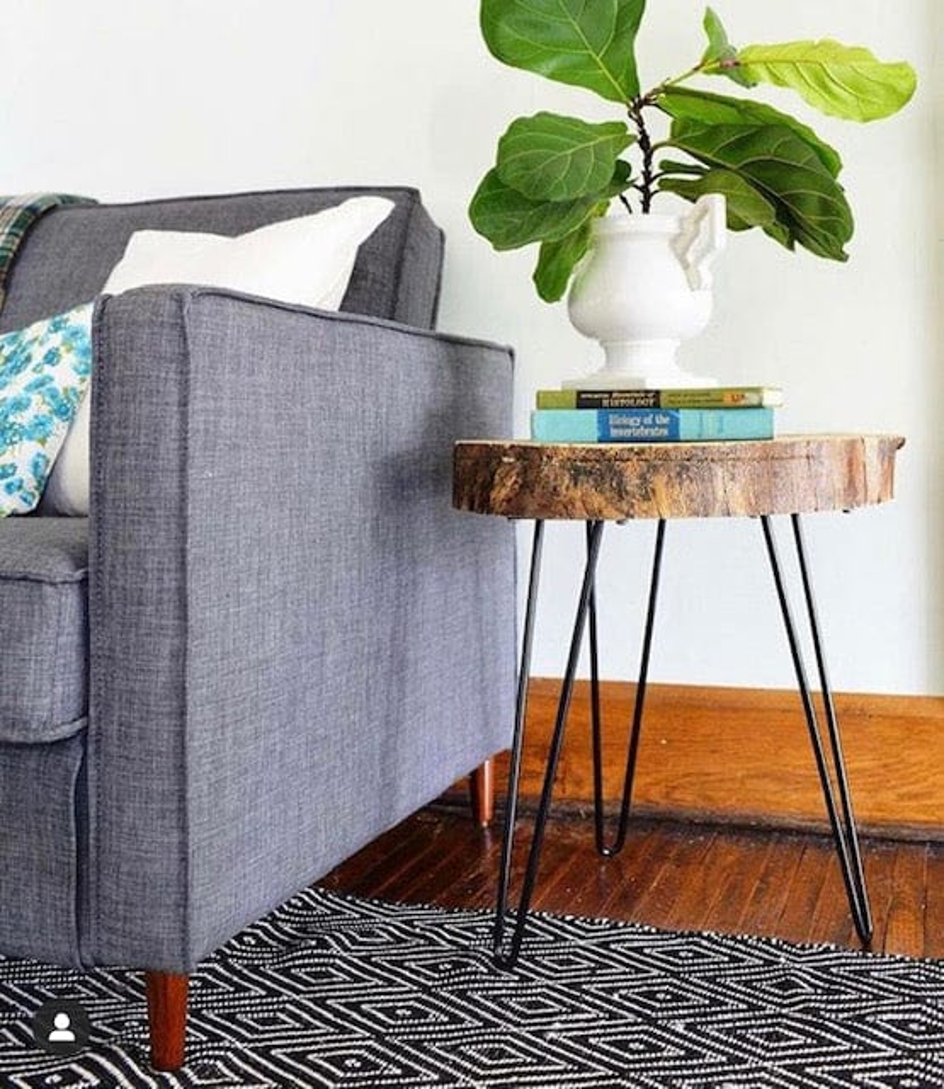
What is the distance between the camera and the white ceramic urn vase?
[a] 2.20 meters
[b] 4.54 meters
[a] 2.20 meters
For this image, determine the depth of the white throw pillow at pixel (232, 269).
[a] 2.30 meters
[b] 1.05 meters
[a] 2.30 meters
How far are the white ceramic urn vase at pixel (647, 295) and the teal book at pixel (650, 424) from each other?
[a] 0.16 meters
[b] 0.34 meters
[a] 0.16 meters
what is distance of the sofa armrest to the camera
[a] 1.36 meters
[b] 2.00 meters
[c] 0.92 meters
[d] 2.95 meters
[b] 2.00 meters
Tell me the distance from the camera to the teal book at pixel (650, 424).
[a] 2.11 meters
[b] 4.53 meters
[a] 2.11 meters
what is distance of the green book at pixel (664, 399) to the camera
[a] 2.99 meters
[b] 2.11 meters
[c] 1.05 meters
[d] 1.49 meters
[b] 2.11 meters
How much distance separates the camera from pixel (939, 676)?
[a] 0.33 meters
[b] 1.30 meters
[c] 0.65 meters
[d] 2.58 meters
[d] 2.58 meters
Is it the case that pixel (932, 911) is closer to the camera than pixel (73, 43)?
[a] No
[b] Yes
[b] Yes
